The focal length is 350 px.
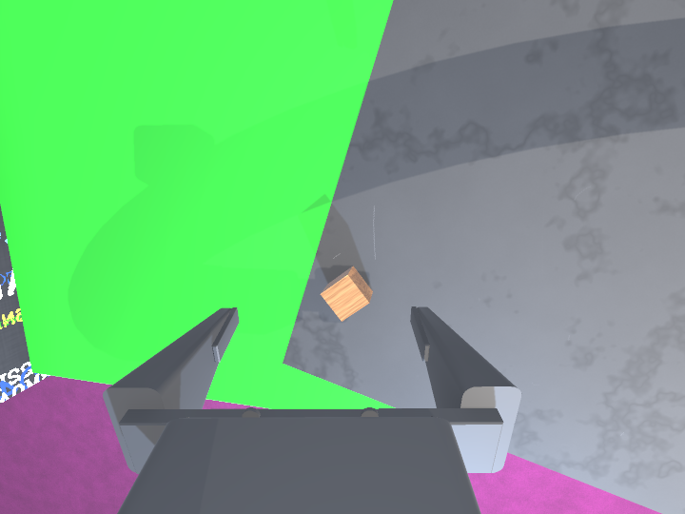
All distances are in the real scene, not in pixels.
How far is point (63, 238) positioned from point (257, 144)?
0.582ft

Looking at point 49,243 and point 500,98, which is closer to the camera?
point 500,98

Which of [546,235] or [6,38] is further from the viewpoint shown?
[6,38]

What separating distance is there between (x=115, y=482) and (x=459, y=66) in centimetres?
179.9

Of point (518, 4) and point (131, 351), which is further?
point (131, 351)

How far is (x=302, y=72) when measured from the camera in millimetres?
216

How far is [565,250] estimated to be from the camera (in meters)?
0.21

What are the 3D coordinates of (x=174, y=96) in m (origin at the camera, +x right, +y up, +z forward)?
(-0.111, 0.106, 0.234)

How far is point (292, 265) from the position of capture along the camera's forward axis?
24.6cm

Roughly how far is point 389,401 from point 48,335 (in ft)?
0.95

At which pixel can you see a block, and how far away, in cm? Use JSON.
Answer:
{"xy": [347, 293], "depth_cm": 21.9}

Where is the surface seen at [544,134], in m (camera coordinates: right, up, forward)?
(0.115, 0.069, 0.200)

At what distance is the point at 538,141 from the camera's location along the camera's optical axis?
0.661ft

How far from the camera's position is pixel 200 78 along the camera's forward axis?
228mm

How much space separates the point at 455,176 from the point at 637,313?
13.7 cm

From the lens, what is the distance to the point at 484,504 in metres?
1.10

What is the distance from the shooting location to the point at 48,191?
0.878ft

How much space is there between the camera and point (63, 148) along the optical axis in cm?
25.7
